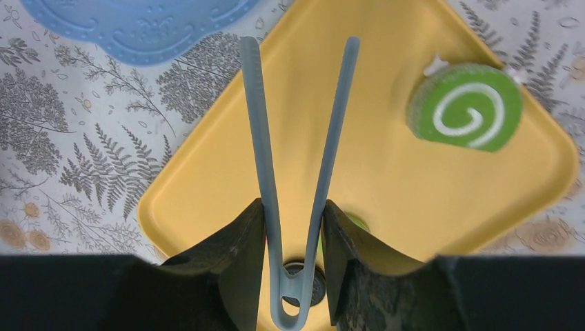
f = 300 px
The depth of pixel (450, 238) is 236 mm.
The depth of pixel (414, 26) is 197 mm.
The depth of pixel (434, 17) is 192 mm.
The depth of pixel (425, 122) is 182 mm.
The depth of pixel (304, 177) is 247 mm.
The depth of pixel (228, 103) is 239 mm.
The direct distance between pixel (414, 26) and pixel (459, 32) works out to 28 mm.
